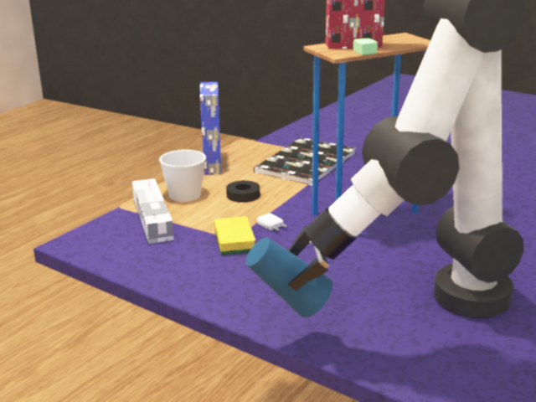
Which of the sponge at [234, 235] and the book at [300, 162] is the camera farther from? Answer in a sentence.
In terms of distance to the camera, between the sponge at [234, 235] and the book at [300, 162] the larger belongs to the book.
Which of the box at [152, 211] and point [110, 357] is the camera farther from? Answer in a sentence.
In terms of distance to the camera, between the box at [152, 211] and point [110, 357] the larger belongs to point [110, 357].
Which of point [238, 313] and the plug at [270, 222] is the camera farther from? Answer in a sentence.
In terms of distance to the camera, between point [238, 313] and the plug at [270, 222] the larger belongs to the plug at [270, 222].
